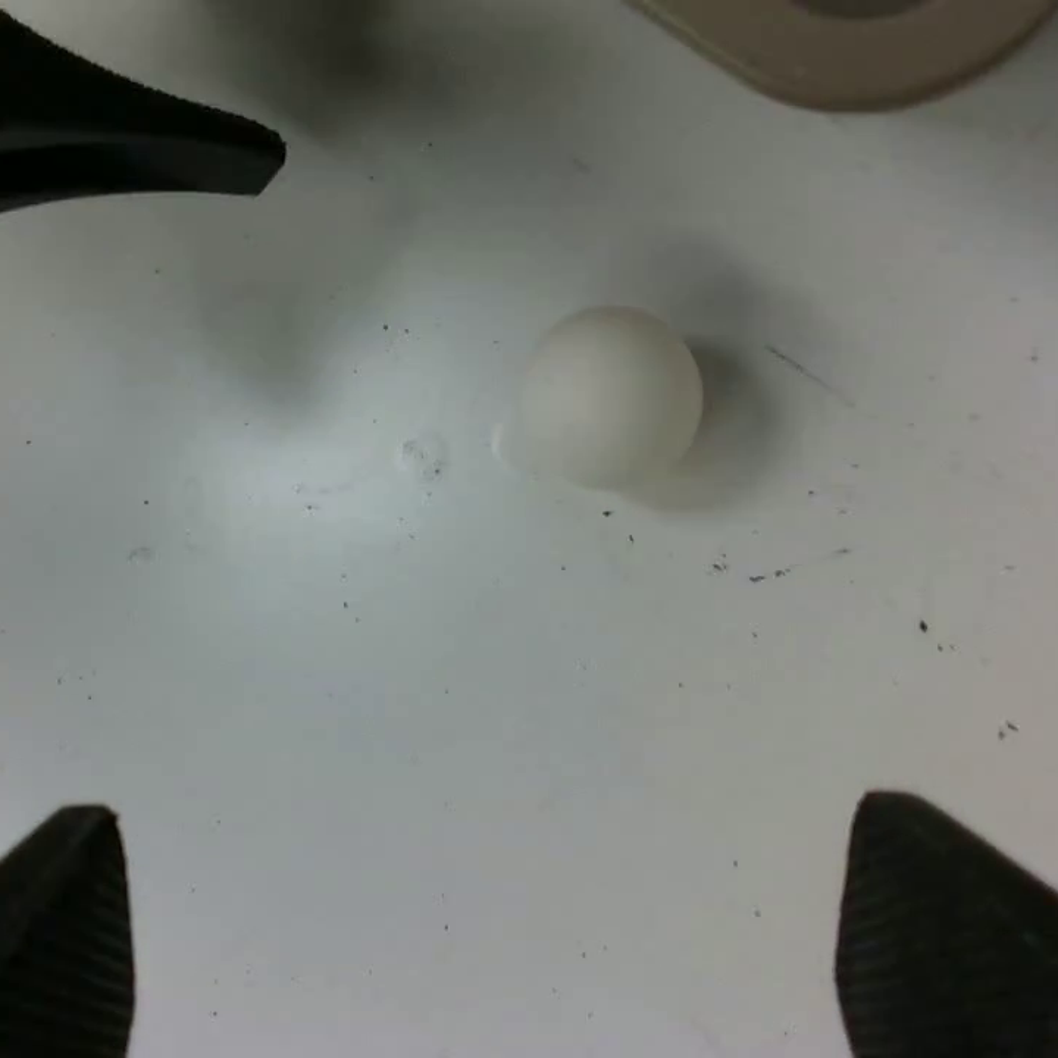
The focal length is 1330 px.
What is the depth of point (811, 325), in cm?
32.1
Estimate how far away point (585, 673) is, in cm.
32.7
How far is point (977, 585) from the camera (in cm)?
29.9
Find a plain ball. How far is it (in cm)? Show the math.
Position in the image: (607, 413)
Edges: (585, 485), (640, 310)
Size in pixels = √((640 - 585)² + (485 - 310)²) = 183 px
Actual size ≈ 4.5 cm
Distance = focal length × actual size / size in pixels = 1330 × 4.5 / 183 = 32.7 cm
